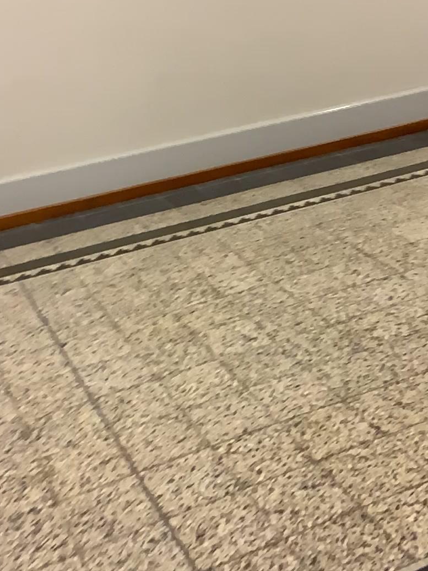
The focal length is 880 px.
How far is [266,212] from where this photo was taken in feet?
12.6

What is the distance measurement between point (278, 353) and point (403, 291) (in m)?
0.57

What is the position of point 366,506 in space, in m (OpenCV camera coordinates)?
(0.35, 0.50, 2.04)

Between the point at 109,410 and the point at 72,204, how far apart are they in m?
1.83

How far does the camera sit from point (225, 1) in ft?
13.6

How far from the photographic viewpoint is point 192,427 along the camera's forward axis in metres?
2.40

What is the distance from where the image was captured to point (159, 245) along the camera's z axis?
3602 mm

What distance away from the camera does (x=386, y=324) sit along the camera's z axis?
282 centimetres

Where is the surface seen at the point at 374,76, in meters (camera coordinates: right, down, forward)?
(0.86, -1.12, 4.64)

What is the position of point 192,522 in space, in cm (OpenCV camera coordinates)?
(-5, 54, 205)

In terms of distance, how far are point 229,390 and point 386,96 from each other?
8.77 ft

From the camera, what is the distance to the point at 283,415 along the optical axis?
94.7 inches

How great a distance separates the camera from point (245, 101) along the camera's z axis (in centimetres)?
439

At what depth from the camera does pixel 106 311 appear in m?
3.10

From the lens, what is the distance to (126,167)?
13.8ft
